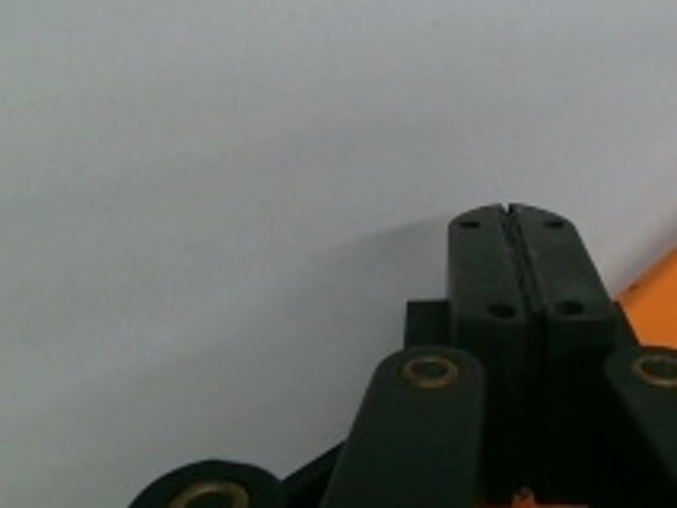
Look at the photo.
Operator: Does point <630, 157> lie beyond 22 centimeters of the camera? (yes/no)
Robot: no
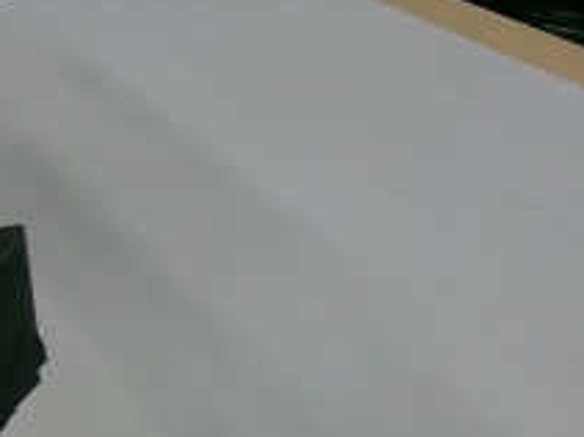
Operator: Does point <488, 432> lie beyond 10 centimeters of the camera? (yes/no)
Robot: yes
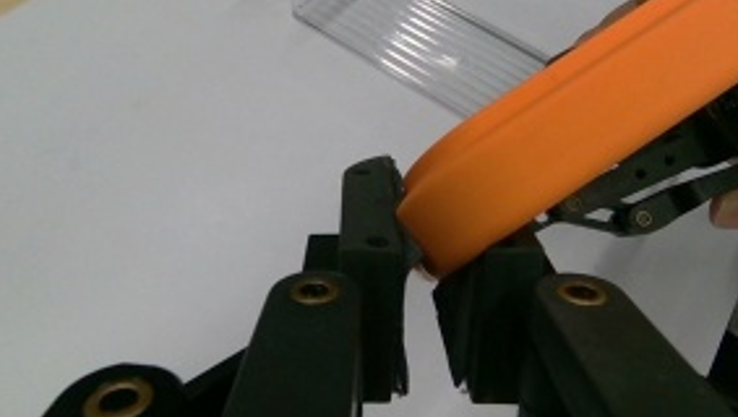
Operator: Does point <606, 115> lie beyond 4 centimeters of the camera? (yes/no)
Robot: yes
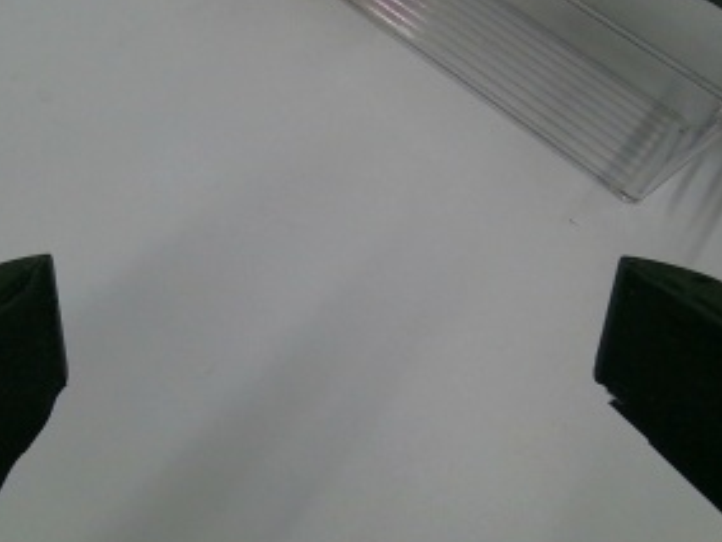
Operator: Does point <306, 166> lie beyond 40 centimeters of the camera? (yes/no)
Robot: no
